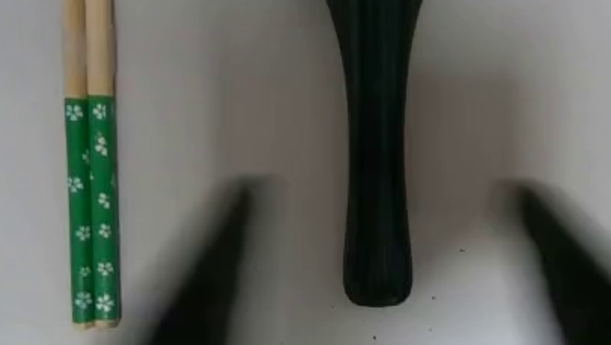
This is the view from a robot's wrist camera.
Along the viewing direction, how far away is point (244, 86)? 6.7in
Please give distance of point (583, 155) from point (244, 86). 4.6in
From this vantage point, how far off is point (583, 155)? 6.2in
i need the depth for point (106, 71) 6.7in
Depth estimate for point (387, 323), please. 6.8in
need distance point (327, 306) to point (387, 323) 0.9in
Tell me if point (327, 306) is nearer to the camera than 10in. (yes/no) Yes
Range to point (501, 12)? 6.1in
